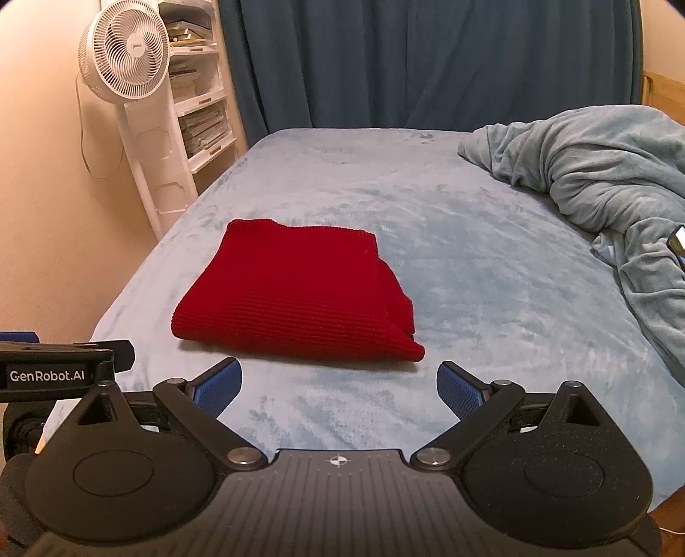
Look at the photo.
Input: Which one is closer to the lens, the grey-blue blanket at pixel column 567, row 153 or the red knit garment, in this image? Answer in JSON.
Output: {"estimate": "red knit garment"}
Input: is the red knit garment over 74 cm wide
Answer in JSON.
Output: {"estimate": false}
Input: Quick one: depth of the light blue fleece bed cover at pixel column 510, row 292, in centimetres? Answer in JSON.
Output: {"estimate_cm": 49.3}
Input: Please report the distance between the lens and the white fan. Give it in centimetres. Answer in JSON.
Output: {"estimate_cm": 53.6}
